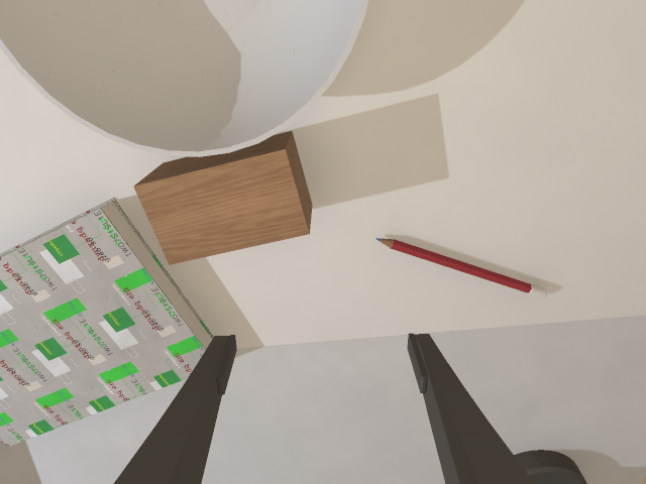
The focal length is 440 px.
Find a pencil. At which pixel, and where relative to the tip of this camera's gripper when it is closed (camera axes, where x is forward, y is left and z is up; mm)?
(464, 267), offset (166, -104, 16)

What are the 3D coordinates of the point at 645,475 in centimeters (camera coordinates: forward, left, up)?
(42.7, -31.3, -22.7)

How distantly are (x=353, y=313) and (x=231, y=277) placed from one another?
0.099 m

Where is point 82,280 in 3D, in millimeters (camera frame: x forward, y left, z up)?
(314, 172, -28)

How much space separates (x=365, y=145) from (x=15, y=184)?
24.3cm

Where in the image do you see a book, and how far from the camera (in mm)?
(88, 324), 330 mm

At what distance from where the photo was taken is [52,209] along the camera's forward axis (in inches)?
12.29

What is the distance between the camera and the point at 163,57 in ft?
0.858

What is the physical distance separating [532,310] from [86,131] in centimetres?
34.8

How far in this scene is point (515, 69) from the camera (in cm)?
26.8

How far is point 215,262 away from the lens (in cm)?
32.9

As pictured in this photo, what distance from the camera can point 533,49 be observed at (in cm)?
26.3

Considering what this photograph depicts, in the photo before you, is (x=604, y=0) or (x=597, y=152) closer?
(x=604, y=0)

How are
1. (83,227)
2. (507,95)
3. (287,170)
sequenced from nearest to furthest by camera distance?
(287,170), (507,95), (83,227)

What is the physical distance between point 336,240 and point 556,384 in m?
0.235

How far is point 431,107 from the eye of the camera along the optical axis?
0.279m

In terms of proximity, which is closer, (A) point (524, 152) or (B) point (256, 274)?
(A) point (524, 152)

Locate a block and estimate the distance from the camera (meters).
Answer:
[227,200], 0.255 meters

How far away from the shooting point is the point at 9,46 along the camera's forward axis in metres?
0.218

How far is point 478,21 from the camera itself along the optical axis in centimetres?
25.7
